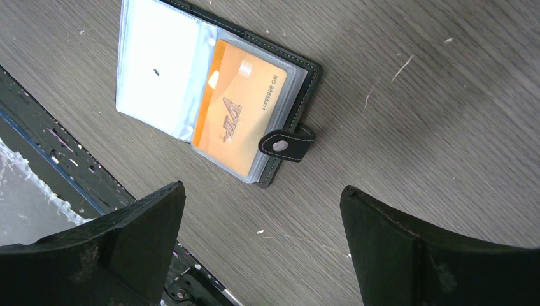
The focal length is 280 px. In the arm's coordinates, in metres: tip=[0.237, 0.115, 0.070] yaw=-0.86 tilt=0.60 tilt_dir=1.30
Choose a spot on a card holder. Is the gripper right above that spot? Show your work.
Card holder: at (244, 130)
Where the gripper would land: (280, 165)
Error right in the picture ≈ -0.032 m
Error up in the picture ≈ 0.017 m
Picture right, in the arm's axes = (cos(yaw), sin(yaw)) = (cos(-0.86), sin(-0.86)) = (0.652, -0.758)
Picture up, in the arm's axes = (-sin(yaw), cos(yaw)) = (0.758, 0.652)
Move = error right · picture right + error up · picture up = -0.032 · (0.652, -0.758) + 0.017 · (0.758, 0.652) = (-0.008, 0.035) m
Target = tip + move = (0.237, 0.115) + (-0.008, 0.035) = (0.229, 0.150) m
Length of the move = √((-0.008)² + 0.035²) = 0.036 m
Lined up (within 0.02 m)? 0.036 ≥ 0.02, so no
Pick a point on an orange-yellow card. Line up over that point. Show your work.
Orange-yellow card: at (246, 80)
Where the gripper would land: (280, 165)
Error right in the picture ≈ -0.029 m
Error up in the picture ≈ 0.052 m
Picture right, in the arm's axes = (cos(yaw), sin(yaw)) = (cos(-0.86), sin(-0.86)) = (0.652, -0.758)
Picture up, in the arm's axes = (-sin(yaw), cos(yaw)) = (0.758, 0.652)
Move = error right · picture right + error up · picture up = -0.029 · (0.652, -0.758) + 0.052 · (0.758, 0.652) = (0.021, 0.056) m
Target = tip + move = (0.237, 0.115) + (0.021, 0.056) = (0.258, 0.171) m
Length of the move = √(0.021² + 0.056²) = 0.060 m
Already lined up (within 0.02 m)? 0.060 ≥ 0.02, so no
